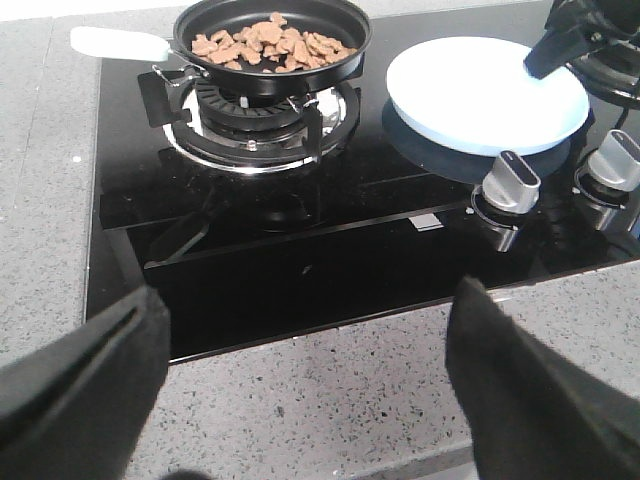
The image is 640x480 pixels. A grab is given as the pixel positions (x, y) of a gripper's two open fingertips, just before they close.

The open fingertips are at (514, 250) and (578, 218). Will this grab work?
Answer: No

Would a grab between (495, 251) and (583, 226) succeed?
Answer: No

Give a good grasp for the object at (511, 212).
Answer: [[477, 164], [526, 234]]

